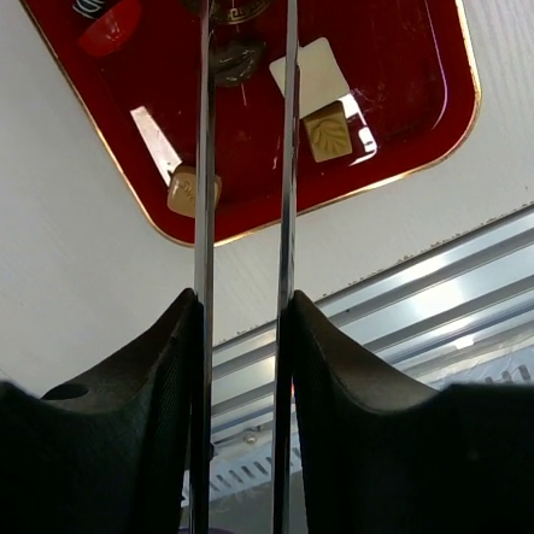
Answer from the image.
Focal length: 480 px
[request] Pushing it away from the image centre, which direction does the dark red tray seen at (x=409, y=88) go: left or right? Format: JSON
[reply] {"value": "right"}
[request] If the tan square seen at (x=326, y=135) rolls and bumps the metal rail seen at (x=493, y=281), does the metal rail seen at (x=493, y=281) get pushed right or left as the camera sees it? Format: JSON
[reply] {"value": "right"}
[request] Would the tan square seen at (x=326, y=135) have to shift right in the image to move horizontally toward the metal rail seen at (x=493, y=281)? Format: JSON
[reply] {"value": "yes"}
